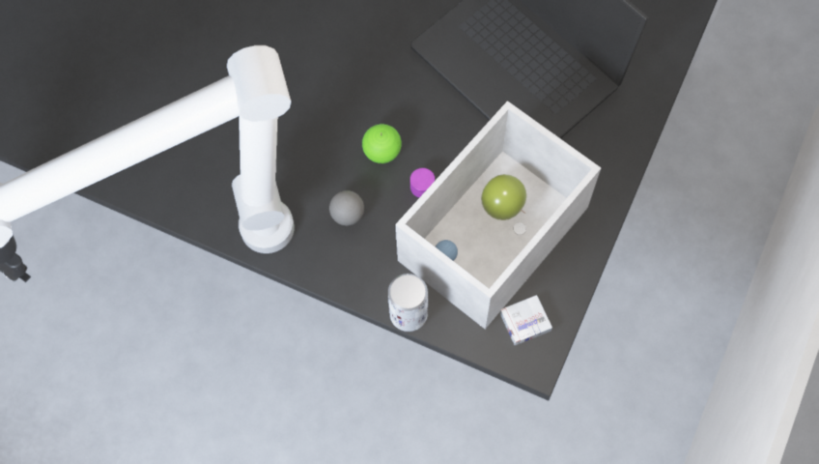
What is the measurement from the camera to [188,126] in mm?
1637

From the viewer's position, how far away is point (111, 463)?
270.2cm

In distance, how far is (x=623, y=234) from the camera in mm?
2901

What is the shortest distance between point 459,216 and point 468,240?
0.050 meters

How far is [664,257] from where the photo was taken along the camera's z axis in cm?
287.6

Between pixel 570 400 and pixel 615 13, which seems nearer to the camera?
pixel 615 13

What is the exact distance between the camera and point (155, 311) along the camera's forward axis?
2.841 meters

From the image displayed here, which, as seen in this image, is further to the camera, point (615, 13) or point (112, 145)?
point (615, 13)

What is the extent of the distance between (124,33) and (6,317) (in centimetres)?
94.7

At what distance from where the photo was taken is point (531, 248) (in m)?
1.890

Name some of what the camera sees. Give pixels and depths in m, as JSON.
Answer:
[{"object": "can", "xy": [408, 302], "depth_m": 1.909}]

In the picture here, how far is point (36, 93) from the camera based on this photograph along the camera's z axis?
2.204 metres

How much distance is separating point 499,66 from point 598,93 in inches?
7.63

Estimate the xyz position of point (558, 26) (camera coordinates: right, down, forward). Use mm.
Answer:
(287, -394, 2208)

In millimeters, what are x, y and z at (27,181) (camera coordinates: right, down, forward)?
(-570, -76, 1715)

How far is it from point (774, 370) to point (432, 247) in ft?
2.175

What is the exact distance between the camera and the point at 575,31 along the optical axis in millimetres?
2176

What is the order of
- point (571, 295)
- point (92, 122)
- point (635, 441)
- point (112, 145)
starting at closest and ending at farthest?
point (112, 145), point (571, 295), point (92, 122), point (635, 441)
